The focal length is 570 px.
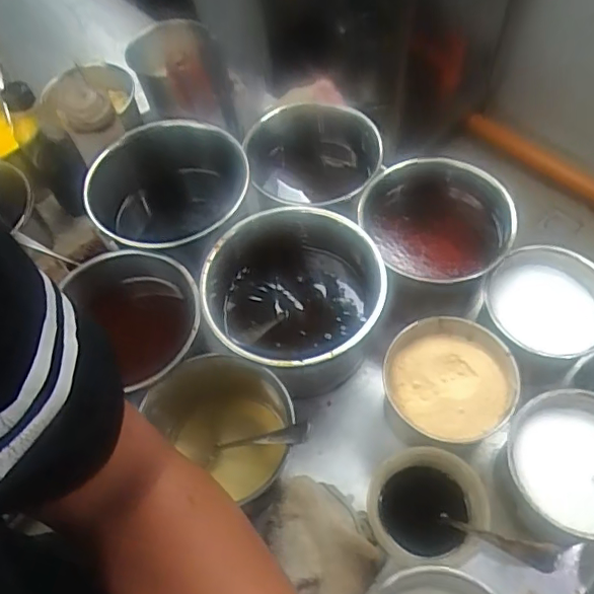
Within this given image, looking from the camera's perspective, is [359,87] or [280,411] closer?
[280,411]

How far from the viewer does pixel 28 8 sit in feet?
3.335

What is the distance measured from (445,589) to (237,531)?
0.253 meters

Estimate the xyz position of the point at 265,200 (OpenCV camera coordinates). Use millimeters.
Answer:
(-37, -112, 664)

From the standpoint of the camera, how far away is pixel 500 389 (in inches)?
20.80

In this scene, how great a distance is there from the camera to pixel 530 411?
52.1 centimetres

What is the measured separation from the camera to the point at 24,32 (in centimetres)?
100.9

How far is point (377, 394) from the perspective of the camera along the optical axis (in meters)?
0.622

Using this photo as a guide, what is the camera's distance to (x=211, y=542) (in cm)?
31.1

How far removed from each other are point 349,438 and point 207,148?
1.214 feet

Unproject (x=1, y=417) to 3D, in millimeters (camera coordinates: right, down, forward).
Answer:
(-126, 51, 245)

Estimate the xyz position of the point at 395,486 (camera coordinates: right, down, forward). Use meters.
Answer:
(0.090, 0.171, 0.520)

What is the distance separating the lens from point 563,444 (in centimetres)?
49.9

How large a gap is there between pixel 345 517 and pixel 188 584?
0.779 ft

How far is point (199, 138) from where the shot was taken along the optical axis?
0.678 metres

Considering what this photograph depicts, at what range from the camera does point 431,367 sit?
0.546 m

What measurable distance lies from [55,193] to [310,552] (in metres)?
0.552

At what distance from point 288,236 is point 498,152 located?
51.51 inches

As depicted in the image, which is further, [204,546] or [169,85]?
[169,85]

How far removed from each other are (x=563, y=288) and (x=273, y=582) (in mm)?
438

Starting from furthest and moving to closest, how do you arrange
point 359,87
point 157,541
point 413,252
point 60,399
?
point 359,87 > point 413,252 > point 157,541 > point 60,399

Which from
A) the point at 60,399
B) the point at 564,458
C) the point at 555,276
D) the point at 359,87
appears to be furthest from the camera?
the point at 359,87
